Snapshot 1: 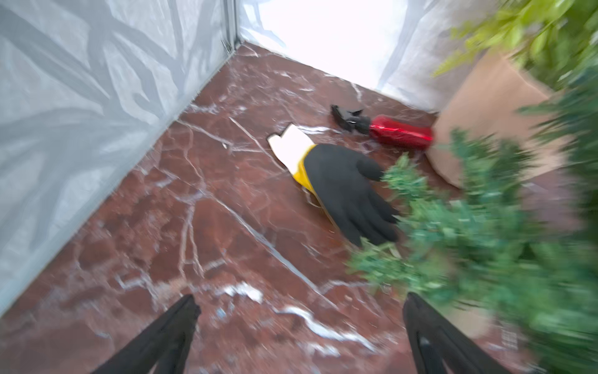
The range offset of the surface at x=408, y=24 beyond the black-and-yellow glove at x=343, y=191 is one hundred sixteen millimetres.
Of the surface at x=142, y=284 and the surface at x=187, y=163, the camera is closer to the surface at x=142, y=284.
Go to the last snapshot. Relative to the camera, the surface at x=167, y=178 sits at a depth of three hundred four millimetres.
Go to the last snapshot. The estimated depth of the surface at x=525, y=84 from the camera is two hundred fifty-three millimetres.
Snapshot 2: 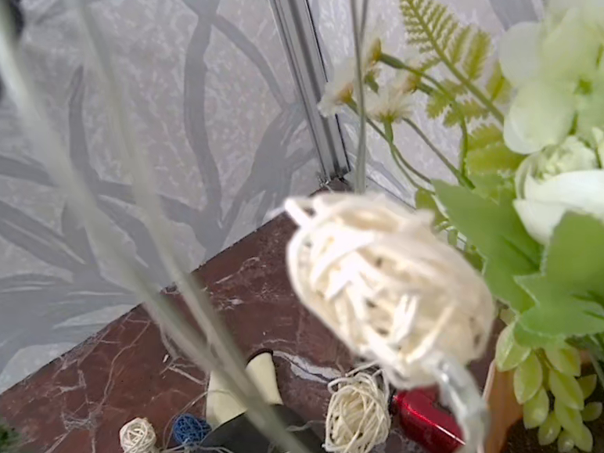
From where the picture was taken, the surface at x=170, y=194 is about six hundred eighty-nine millimetres away.
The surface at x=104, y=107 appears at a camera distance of six hundred sixteen millimetres.
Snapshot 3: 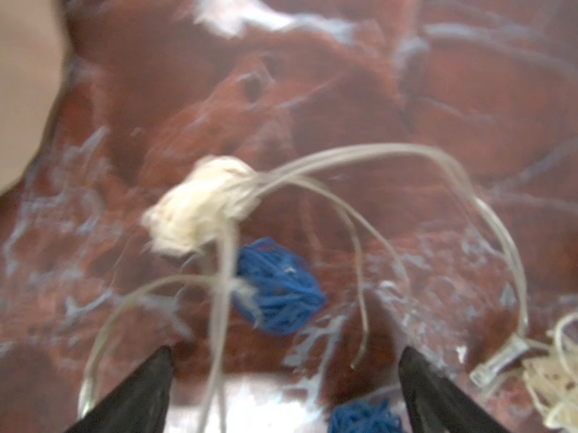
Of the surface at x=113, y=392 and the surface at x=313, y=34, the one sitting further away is the surface at x=313, y=34.
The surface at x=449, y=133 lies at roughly one hundred two millimetres from the camera.
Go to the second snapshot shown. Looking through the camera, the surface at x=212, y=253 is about seven hundred forty-six millimetres away.
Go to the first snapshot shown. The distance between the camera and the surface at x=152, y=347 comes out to sixty-seven millimetres.
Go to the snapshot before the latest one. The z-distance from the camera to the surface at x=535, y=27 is one hundred seventy-four millimetres.
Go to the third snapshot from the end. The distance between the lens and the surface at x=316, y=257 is two hundred ninety millimetres.
